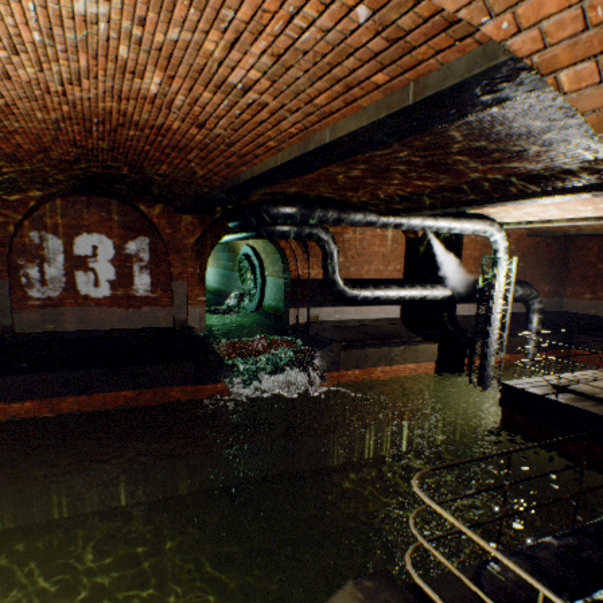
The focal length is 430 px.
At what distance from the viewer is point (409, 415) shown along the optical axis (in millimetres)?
16446

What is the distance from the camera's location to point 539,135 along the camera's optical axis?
18.6ft

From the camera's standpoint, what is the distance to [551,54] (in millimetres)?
1728

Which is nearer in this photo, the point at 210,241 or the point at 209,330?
the point at 210,241

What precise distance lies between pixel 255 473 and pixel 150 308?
6.54 m

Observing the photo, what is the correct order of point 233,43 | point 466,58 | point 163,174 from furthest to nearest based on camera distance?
point 163,174, point 233,43, point 466,58

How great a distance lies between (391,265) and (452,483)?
28.9 ft

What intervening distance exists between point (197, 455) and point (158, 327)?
438cm

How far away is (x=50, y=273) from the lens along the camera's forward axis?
12.9 metres

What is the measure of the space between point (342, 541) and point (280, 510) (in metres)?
2.15

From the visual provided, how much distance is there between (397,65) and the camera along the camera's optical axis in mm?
3061

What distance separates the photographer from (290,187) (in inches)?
409

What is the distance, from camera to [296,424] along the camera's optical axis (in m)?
14.4

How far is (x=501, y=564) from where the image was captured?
14.5 ft

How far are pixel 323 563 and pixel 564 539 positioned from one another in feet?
27.7

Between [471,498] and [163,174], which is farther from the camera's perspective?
[471,498]

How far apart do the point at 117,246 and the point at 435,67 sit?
1253cm

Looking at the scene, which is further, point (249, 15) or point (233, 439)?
point (233, 439)

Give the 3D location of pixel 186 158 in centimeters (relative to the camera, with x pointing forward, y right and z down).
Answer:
(683, -177, -215)

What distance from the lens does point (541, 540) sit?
15.9 feet

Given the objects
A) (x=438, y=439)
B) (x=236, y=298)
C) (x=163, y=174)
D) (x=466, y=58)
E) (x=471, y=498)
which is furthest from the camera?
(x=236, y=298)

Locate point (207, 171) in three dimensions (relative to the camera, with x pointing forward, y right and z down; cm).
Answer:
(737, -156, -211)

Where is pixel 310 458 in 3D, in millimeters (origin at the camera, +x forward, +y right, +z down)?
(14768, 307, 5596)
